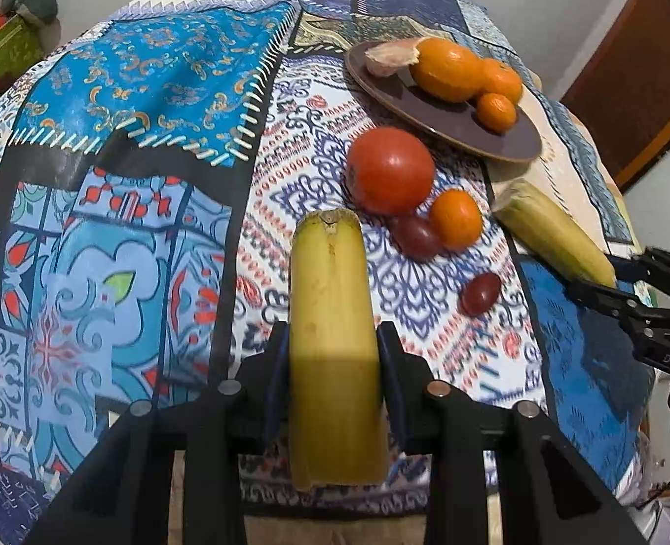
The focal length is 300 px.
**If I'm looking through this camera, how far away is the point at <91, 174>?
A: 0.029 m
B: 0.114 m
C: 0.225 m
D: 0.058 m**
B

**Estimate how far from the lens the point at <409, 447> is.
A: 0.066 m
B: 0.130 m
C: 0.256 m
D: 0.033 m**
A

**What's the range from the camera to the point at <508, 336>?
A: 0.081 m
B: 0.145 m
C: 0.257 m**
B

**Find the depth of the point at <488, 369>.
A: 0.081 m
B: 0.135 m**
B

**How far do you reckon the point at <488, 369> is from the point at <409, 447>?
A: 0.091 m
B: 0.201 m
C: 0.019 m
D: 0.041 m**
A

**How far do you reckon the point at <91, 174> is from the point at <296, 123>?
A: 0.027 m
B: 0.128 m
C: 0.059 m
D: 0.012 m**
B

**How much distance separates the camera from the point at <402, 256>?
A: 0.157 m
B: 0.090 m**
A

